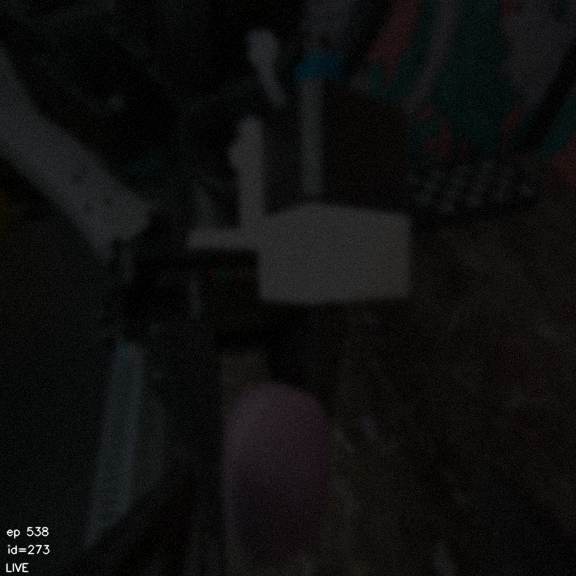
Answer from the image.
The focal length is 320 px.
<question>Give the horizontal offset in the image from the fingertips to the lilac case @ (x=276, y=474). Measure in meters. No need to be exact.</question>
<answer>0.02 m to the left.</answer>
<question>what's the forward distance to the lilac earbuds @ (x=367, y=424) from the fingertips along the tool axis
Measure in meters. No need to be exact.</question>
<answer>0.21 m.</answer>
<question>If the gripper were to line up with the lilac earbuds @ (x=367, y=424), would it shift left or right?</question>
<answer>Right.</answer>
